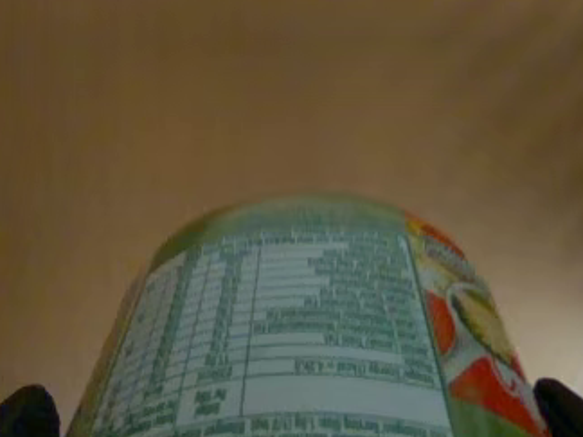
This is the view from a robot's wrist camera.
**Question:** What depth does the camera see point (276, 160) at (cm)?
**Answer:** 29.3

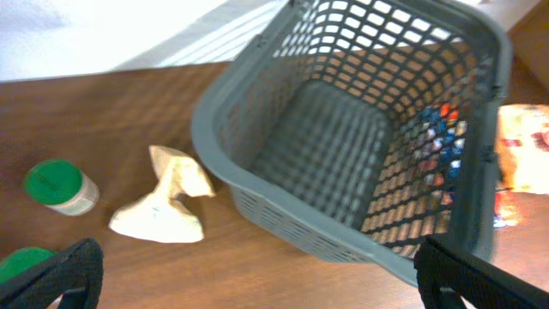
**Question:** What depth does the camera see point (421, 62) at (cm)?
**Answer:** 51.2

